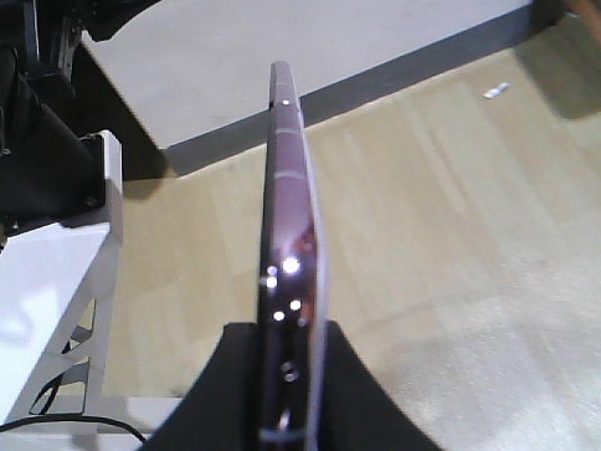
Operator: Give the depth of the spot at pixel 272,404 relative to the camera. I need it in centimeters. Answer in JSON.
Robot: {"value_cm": 7.9}
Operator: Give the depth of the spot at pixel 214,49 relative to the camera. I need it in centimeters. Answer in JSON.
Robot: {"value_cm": 121.2}
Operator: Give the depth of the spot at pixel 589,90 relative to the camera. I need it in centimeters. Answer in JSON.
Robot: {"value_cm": 132.7}
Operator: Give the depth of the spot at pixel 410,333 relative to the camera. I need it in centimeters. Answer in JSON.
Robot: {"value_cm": 115.1}
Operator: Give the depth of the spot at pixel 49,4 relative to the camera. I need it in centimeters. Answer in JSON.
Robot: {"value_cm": 33.1}
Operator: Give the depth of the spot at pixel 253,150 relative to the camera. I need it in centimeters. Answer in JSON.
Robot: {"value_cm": 145.4}
